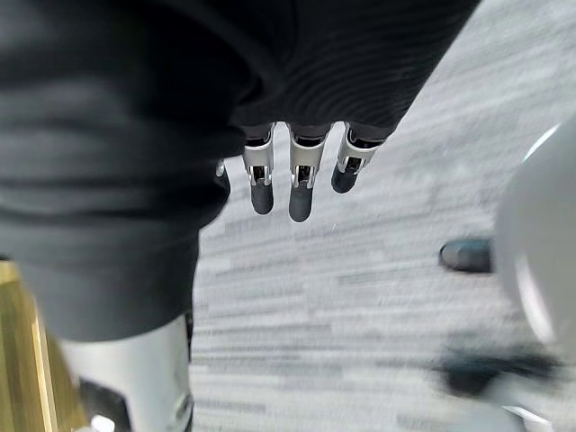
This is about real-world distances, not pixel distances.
- dist pixel (191, 285) to pixel (455, 405): 64.8 centimeters
- pixel (382, 287) range from camera: 57.0 centimeters
- measured distance pixel (238, 199) to pixel (382, 287): 42.6 centimeters
